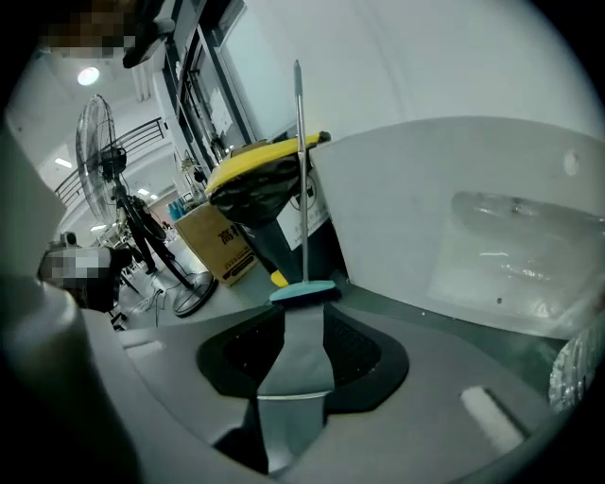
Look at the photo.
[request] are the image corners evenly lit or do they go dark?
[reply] dark, heavy fisheye vignetting
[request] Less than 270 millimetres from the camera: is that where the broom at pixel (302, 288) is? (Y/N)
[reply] N
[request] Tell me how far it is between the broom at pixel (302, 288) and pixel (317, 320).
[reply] Approximately 127 millimetres.
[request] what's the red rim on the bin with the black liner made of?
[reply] rim is yellow, material unclear
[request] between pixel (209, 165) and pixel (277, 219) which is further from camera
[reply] My answer is pixel (209, 165).
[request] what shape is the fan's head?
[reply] The fan's head is a round wire cage, seen at an angle so it looks oval.
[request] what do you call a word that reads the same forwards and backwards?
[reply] It's called a palindrome, like "level".
